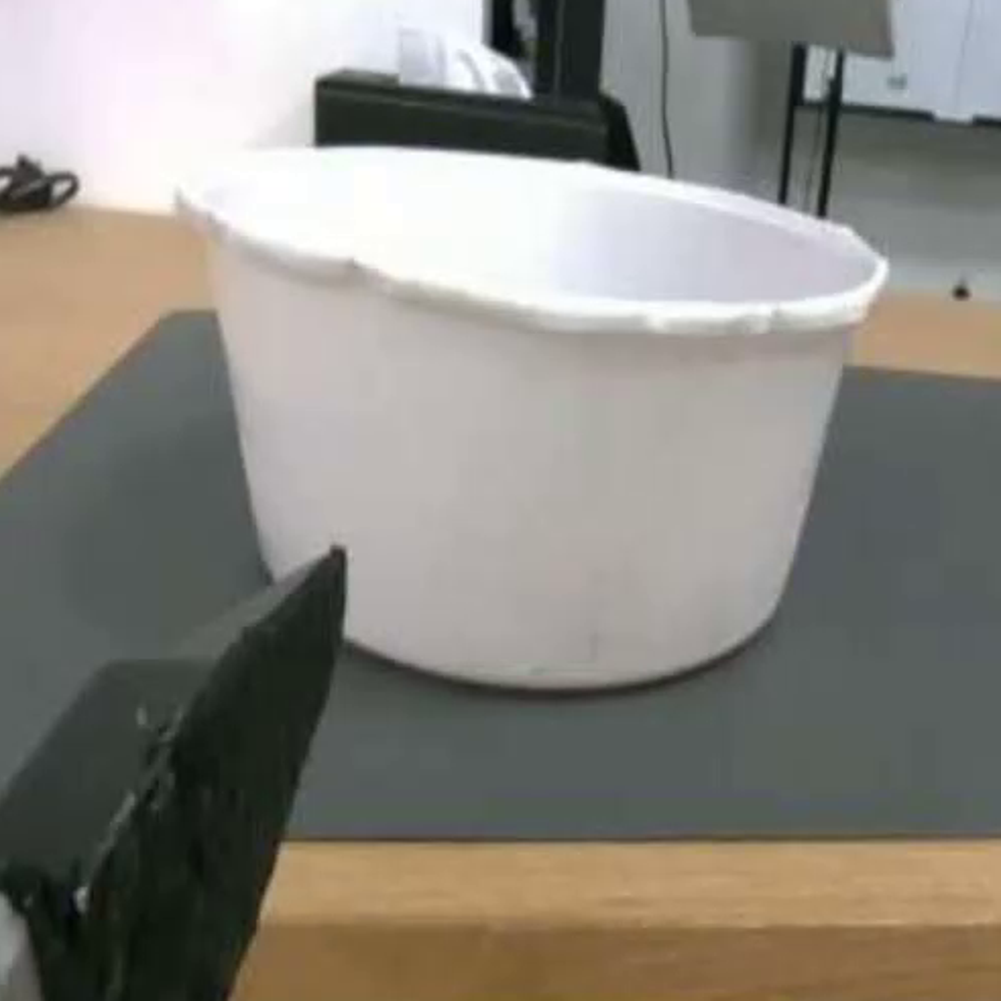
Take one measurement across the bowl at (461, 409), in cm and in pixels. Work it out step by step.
Physical span ≈ 18.3 cm
Opposite edges: (226, 362), (814, 480)
Apparent span = √((814 - 226)² + (480 - 362)²) = 600 px
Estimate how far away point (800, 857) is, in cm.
27.5
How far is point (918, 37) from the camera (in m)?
2.807
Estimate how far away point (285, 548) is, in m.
0.311
